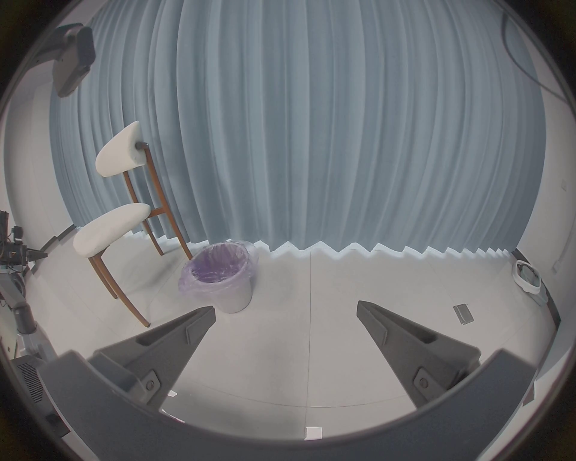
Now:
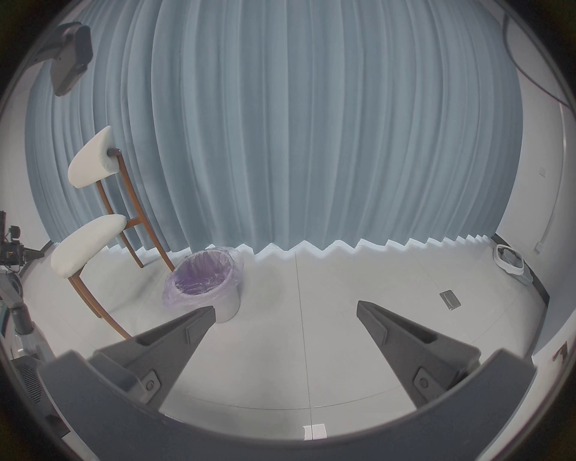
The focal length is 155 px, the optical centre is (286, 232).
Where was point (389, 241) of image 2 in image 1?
[406, 248]
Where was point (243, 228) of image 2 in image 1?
[260, 225]
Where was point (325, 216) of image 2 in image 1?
[342, 217]
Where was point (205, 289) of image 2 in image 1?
[219, 278]
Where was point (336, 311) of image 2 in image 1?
[345, 313]
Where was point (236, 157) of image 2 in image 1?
[257, 156]
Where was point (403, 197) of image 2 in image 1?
[423, 202]
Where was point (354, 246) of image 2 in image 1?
[370, 250]
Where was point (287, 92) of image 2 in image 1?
[308, 93]
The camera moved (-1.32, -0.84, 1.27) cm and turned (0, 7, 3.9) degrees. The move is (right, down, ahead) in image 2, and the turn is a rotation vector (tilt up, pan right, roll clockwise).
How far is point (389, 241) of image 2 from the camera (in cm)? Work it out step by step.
Same point in image 1: (406, 248)
Lens distortion: too large to triangulate
Estimated depth ≈ 96.5 cm
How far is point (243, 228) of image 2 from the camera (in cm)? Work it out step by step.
Same point in image 1: (260, 225)
Lens distortion: small
Without the rotation = (260, 225) rotated by (0, -7, -3.9) degrees = (240, 227)
Shift in x = 240 − 243 = -3 px, too small to triangulate
Estimated depth ≈ 89.4 cm
